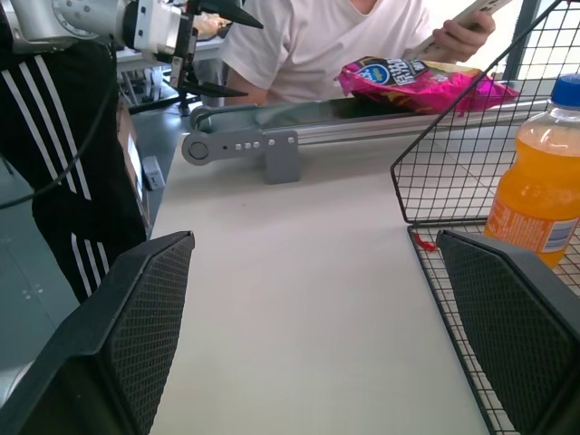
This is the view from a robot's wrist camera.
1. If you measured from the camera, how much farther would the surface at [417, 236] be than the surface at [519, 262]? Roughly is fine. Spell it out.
two hundred eighty-nine millimetres
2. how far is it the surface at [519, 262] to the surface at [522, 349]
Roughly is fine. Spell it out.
seventeen millimetres
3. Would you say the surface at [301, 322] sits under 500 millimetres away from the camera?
yes
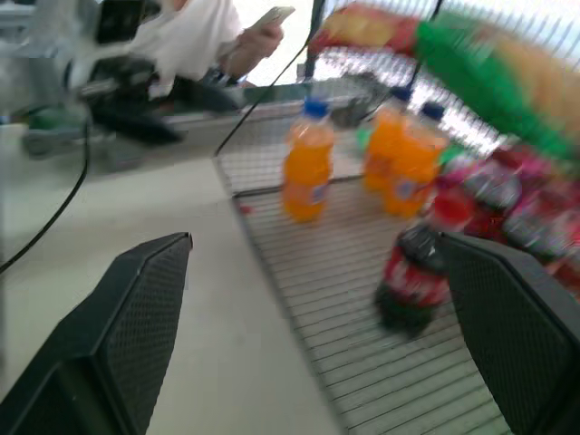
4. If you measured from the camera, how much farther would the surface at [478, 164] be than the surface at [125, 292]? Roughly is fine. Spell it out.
two hundred thirty-eight millimetres
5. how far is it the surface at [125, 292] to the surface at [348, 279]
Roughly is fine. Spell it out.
three hundred seventy-one millimetres
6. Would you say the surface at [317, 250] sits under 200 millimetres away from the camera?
no
